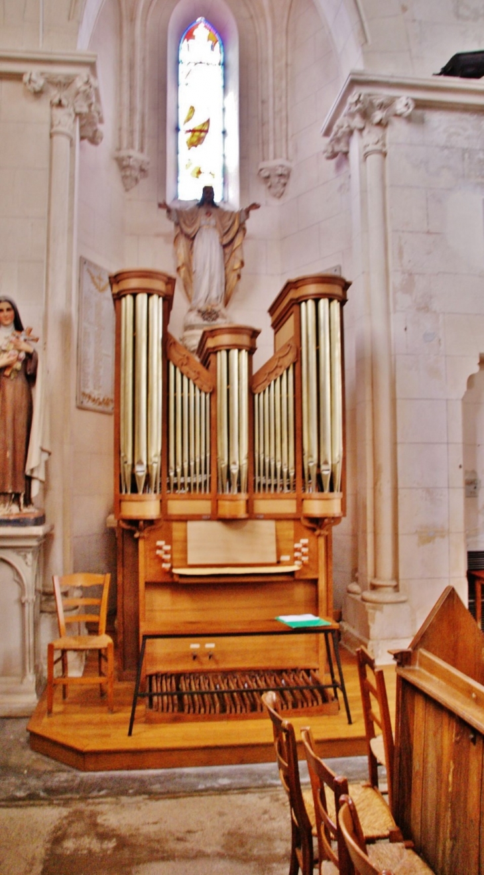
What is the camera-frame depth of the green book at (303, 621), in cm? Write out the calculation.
Edges: (276, 617), (330, 624)
Real size across the view ≈ 38.2 cm
Size in pixels = √((330 − 276)² + (624 − 617)²) = 54 px
Focal length ≈ 650 px
Depth = focal length × real size / size in pixels = 650 × 38.2 / 54 = 459.8 cm
